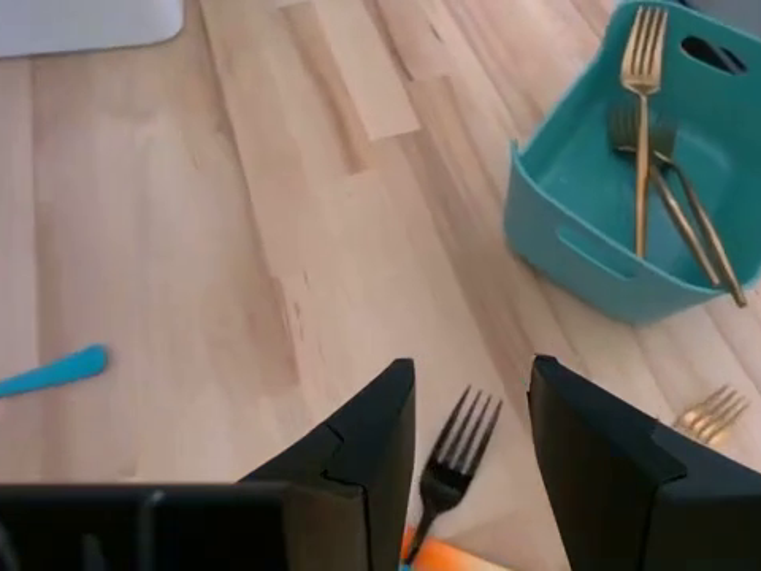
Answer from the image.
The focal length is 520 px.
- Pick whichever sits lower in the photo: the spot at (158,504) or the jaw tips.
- The spot at (158,504)
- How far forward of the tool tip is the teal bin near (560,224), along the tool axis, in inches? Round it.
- 7 in
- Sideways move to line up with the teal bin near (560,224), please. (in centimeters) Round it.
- 6 cm right
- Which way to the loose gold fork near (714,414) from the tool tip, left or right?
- Right
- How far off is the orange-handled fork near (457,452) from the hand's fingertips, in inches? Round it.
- 7 in
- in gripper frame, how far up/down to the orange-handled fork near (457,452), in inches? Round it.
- 5 in down
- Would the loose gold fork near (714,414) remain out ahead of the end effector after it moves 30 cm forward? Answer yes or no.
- No
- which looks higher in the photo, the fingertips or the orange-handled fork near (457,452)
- The fingertips
